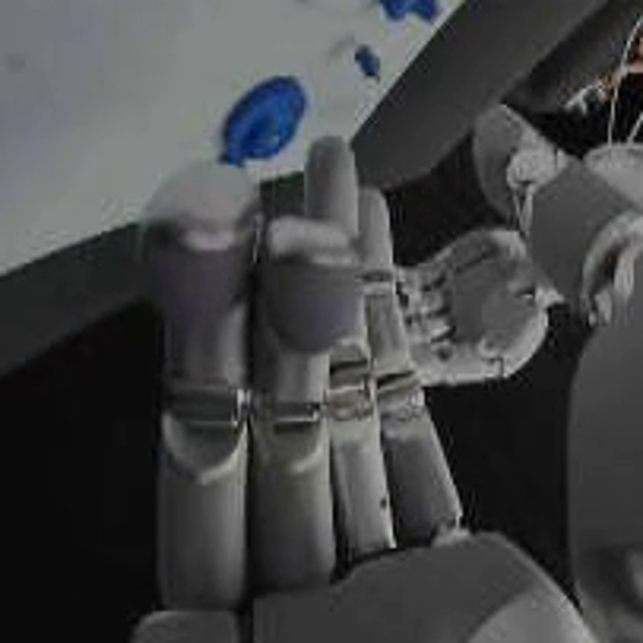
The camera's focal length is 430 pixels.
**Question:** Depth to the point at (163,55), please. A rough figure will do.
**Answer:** 19 cm

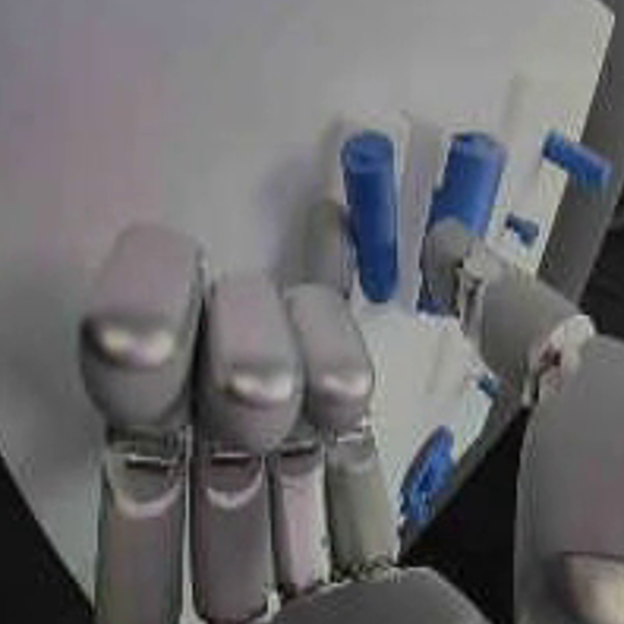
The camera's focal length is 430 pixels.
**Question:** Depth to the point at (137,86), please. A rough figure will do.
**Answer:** 9 cm

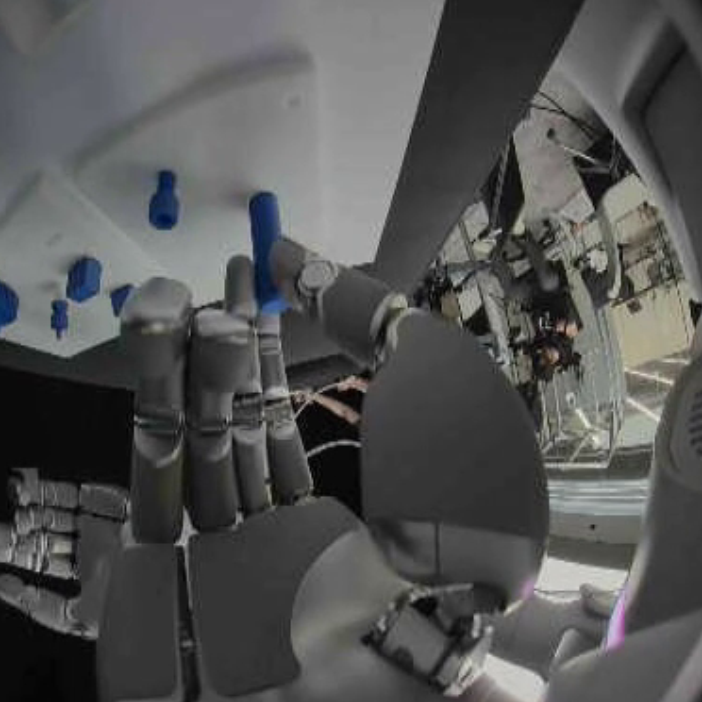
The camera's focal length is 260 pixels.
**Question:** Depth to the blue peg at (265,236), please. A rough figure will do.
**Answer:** 12 cm

